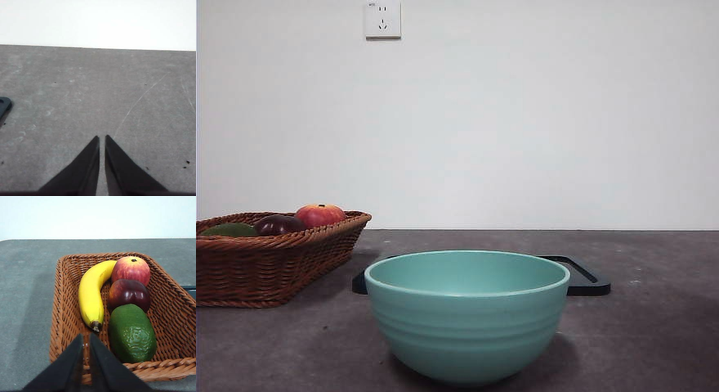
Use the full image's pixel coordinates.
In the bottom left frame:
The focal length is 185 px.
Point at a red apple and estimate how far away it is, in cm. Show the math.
Location: (131, 269)
Edge pixels: (113, 268), (150, 272)
Apparent size = sqrt((150 - 113)^2 + (272 - 268)^2) = 37 px
Physical size ≈ 6.5 cm
Depth = focal length * physical size / apparent size = 185 * 6.5 / 37 = 32.5 cm
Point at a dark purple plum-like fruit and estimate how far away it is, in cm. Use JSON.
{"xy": [129, 292], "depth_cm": 27.2}
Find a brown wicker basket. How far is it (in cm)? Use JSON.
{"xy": [62, 318], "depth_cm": 23.2}
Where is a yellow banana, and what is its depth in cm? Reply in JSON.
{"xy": [91, 296], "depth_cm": 28.5}
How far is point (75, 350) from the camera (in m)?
0.097
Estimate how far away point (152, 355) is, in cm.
20.9
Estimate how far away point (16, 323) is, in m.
0.303
